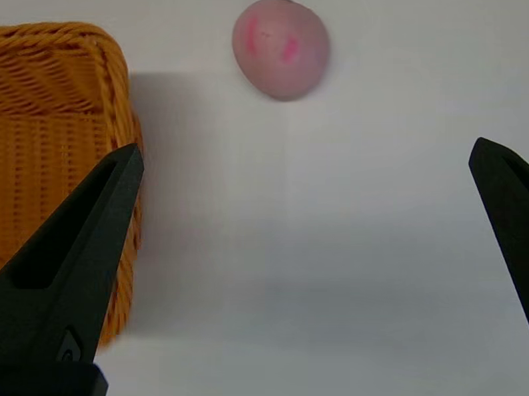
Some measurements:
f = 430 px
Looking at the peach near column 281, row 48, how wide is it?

7.3 cm.

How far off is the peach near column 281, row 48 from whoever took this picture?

28.6 cm.

